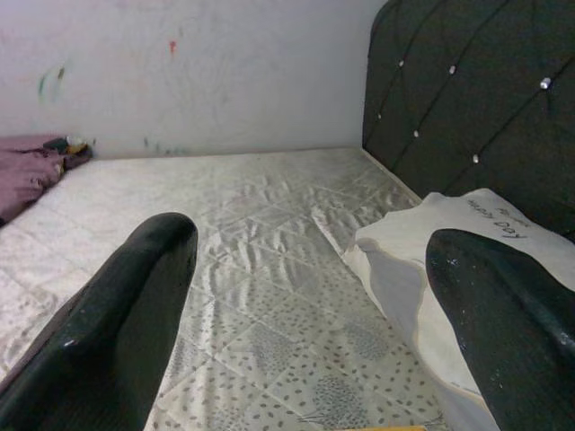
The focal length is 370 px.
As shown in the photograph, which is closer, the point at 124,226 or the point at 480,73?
the point at 480,73

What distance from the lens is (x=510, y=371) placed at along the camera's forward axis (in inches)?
2.73

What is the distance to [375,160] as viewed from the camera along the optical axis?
1327mm

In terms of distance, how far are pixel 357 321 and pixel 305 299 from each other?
102 mm

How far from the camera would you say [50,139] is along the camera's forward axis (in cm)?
126.1

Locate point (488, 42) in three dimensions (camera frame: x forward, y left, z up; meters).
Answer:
(0.750, -0.409, 0.354)

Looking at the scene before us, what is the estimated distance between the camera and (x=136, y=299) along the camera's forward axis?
0.219 feet

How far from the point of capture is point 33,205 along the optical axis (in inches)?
40.64

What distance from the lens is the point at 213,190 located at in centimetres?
111.6

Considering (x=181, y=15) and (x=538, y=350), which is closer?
(x=538, y=350)

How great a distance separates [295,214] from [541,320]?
0.92 meters

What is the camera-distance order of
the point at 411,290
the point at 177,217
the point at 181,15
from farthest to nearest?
the point at 181,15, the point at 411,290, the point at 177,217

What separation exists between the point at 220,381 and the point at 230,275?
0.25 m

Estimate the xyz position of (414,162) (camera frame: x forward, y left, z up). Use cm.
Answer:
(106.6, -36.5, 15.1)

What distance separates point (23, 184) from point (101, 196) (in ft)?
0.73

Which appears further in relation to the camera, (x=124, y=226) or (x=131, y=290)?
(x=124, y=226)

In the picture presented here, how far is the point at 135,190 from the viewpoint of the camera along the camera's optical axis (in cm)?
111.9

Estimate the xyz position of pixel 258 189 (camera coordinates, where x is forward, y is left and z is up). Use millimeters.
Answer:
(1115, 94, 76)

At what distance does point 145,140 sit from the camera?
1.38 m

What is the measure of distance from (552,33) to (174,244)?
76.5cm

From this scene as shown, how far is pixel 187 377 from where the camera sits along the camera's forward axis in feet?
1.71

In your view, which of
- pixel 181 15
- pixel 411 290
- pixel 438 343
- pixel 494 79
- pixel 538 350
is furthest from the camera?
pixel 181 15

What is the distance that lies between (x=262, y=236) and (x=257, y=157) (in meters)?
0.57
